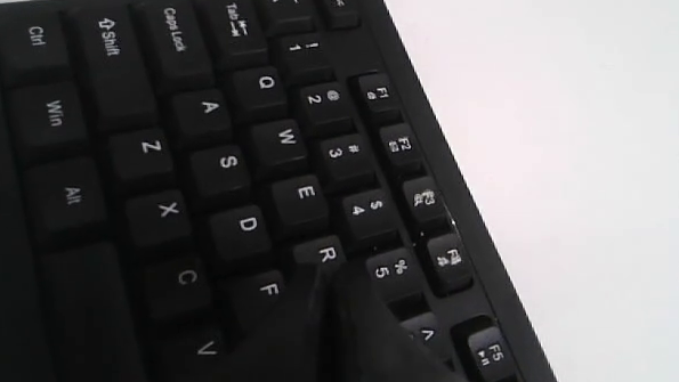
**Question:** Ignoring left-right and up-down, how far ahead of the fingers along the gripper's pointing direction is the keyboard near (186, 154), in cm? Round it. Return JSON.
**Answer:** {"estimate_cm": 5}

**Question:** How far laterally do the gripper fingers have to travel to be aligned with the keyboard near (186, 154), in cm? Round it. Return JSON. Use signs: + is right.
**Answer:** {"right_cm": -4}

